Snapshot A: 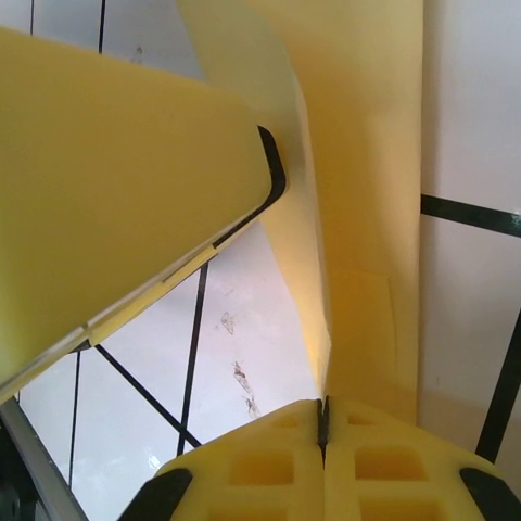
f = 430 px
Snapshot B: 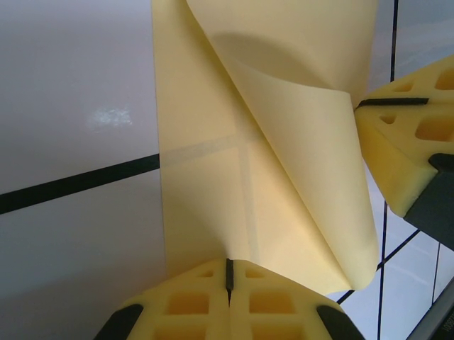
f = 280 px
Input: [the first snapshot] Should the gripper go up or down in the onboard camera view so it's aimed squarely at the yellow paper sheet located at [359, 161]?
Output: up
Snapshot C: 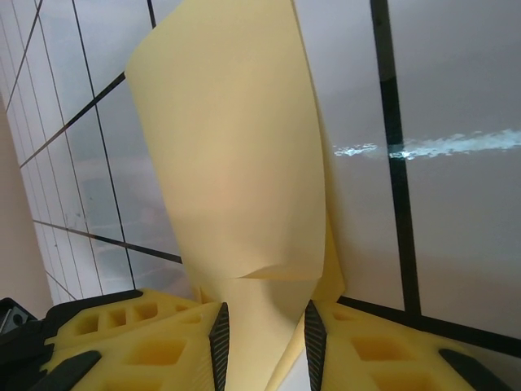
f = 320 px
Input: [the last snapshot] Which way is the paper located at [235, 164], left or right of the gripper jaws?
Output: left
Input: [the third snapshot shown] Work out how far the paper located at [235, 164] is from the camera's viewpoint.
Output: 11.3 centimetres
